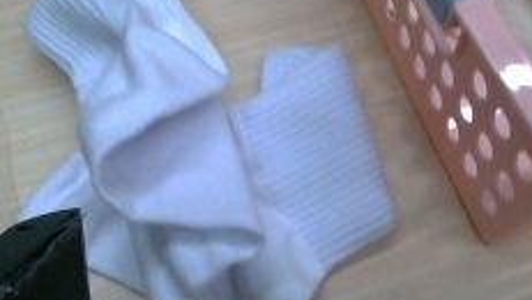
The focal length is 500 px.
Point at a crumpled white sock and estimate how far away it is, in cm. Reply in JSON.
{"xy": [199, 190], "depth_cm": 15.9}
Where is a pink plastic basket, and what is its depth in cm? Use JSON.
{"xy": [491, 146], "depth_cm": 16.9}
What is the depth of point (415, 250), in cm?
19.7
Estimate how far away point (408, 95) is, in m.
0.220
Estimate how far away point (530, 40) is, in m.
0.217
